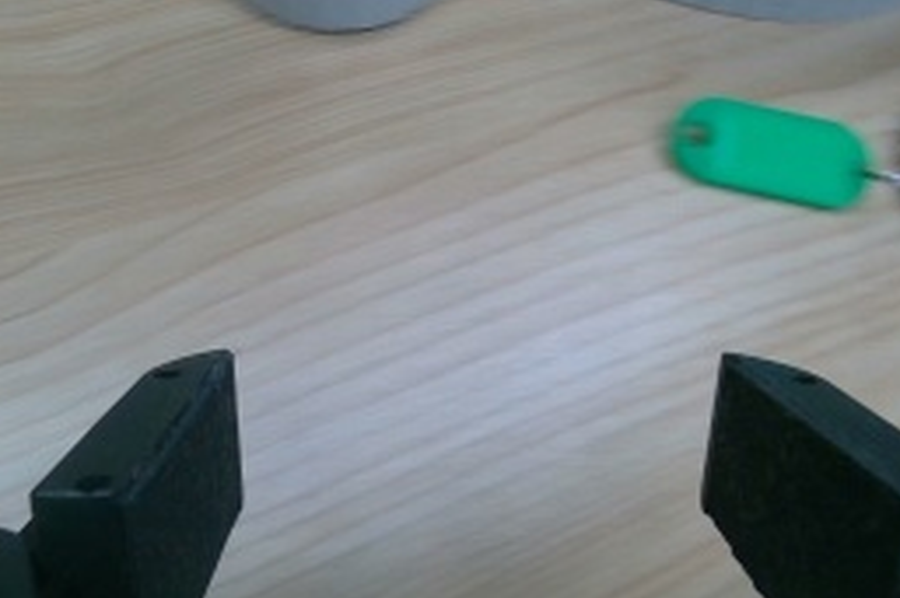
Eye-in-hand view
**Question:** What is the real-world size of the green tag at its longest?
[A] 9 centimeters
[B] 2 centimeters
[C] 5 centimeters
**Answer:** [C] 5 centimeters

**Question:** How far does the green tag lie from the point of view of this shot?
[A] 18 centimeters
[B] 38 centimeters
**Answer:** [A] 18 centimeters

